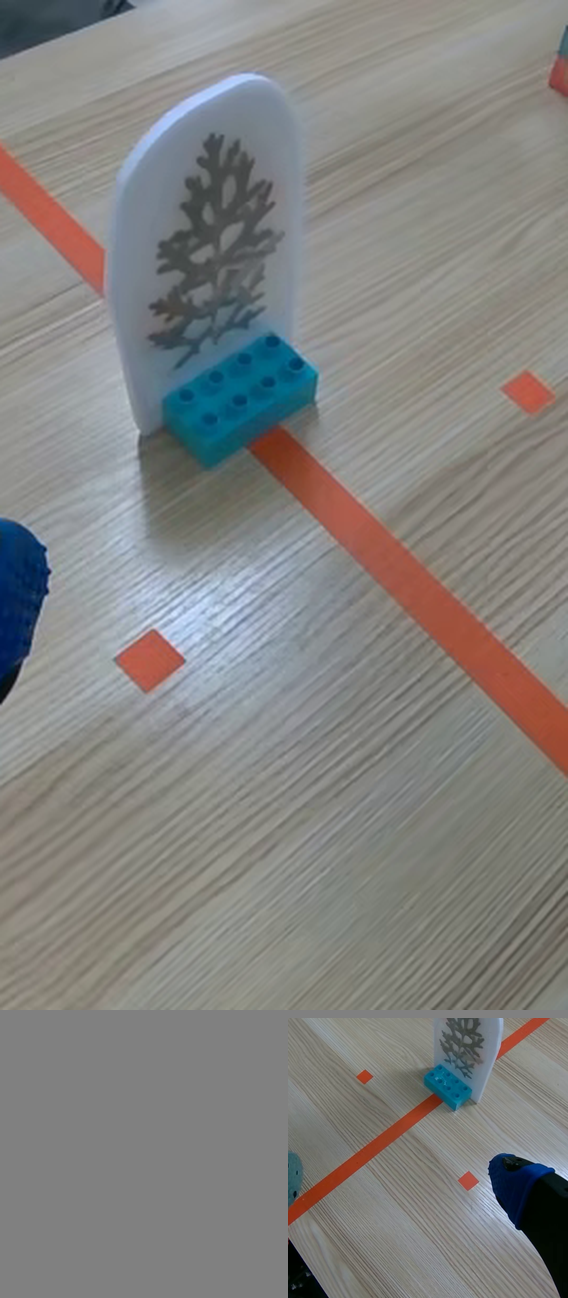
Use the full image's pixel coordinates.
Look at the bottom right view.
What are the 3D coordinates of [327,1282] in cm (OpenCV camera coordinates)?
(-11.3, 14.1, 26.0)

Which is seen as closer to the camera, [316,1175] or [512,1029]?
[316,1175]

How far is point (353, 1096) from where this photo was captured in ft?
1.13

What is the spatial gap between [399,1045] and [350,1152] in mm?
196

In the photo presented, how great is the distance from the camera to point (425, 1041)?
1.264 ft

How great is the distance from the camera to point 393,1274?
26.7cm

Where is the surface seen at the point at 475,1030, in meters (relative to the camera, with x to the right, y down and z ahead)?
(0.050, -0.134, 0.247)

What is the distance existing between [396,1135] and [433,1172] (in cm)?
7.2

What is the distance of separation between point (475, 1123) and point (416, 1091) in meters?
0.10

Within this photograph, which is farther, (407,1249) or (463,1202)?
(463,1202)

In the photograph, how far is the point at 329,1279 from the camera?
0.26 metres

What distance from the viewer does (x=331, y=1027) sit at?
389 millimetres

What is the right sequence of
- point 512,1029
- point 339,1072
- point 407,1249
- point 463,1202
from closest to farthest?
point 407,1249, point 463,1202, point 339,1072, point 512,1029

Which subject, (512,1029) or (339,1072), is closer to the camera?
(339,1072)

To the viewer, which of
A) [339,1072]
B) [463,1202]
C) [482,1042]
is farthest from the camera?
[339,1072]

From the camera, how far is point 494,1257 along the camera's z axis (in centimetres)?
27.8

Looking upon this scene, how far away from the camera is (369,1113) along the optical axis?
33.5 cm

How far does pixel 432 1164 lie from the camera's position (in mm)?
314

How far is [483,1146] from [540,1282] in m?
0.17

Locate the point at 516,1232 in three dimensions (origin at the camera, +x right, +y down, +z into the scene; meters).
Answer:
(0.107, 0.089, 0.289)

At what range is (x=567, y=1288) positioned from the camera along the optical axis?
73 mm

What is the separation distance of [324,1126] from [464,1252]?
0.815ft

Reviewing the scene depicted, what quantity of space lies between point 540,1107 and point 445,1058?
0.513 feet
